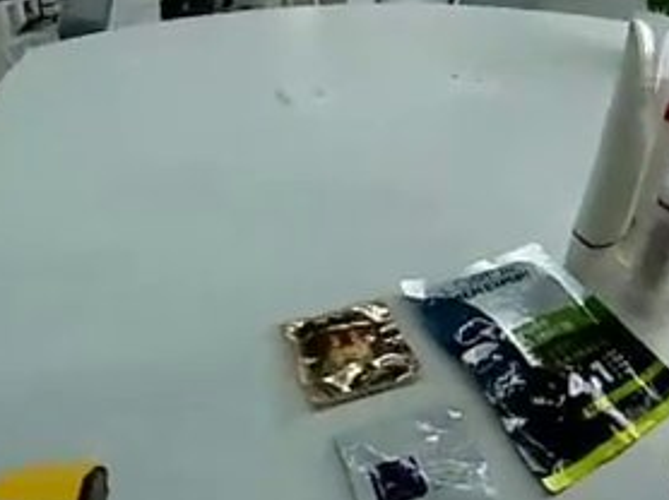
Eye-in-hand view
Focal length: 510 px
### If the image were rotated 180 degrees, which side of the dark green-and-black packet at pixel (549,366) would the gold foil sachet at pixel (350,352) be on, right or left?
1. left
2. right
2. right

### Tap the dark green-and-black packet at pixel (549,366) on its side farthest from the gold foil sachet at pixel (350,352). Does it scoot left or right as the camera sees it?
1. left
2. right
1. left

